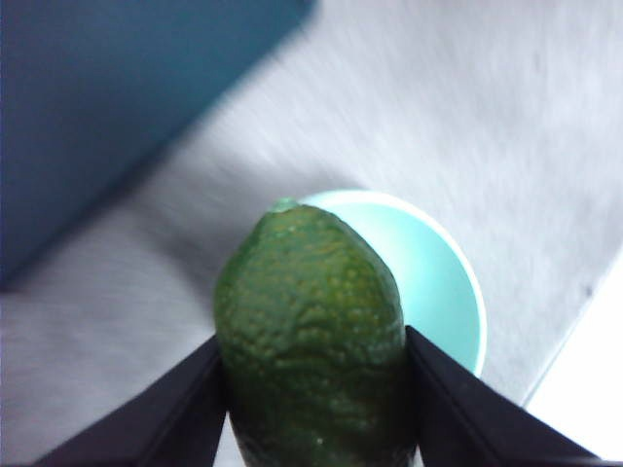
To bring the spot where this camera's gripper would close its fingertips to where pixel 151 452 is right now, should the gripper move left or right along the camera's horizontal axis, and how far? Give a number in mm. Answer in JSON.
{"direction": "left", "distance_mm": 29}

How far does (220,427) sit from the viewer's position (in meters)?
0.11

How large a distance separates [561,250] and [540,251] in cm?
1.5

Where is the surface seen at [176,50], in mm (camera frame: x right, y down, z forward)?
(-83, -107, 259)

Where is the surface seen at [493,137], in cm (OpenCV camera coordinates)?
(11.4, -6.3, 29.1)

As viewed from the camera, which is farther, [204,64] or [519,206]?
[519,206]

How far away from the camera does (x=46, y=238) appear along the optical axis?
22.7 centimetres

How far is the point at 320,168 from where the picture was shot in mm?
265

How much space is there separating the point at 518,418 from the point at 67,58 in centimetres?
27.5

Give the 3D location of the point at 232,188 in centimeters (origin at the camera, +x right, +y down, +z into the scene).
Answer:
(-5.0, -2.6, 25.3)

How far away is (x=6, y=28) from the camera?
0.24 metres

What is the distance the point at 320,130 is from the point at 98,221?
0.442 ft

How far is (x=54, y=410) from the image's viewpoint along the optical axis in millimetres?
217

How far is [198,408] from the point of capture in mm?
92

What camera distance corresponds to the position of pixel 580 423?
0.27 m

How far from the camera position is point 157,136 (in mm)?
248

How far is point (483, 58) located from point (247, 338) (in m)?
0.28

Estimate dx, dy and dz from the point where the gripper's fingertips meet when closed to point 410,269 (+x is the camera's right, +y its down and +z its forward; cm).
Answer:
(4.8, -1.1, 11.4)

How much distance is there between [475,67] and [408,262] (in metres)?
0.15

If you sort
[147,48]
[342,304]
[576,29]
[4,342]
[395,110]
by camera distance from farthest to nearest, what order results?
1. [576,29]
2. [395,110]
3. [147,48]
4. [4,342]
5. [342,304]

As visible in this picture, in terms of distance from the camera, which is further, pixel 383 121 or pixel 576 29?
pixel 576 29

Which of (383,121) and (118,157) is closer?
(118,157)

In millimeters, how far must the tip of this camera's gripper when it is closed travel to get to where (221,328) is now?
31

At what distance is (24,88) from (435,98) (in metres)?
0.24

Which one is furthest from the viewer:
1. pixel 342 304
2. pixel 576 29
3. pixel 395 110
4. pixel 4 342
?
pixel 576 29

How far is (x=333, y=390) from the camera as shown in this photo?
88mm

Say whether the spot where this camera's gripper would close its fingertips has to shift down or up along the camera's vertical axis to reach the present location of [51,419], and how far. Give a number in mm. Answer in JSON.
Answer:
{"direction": "down", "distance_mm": 61}
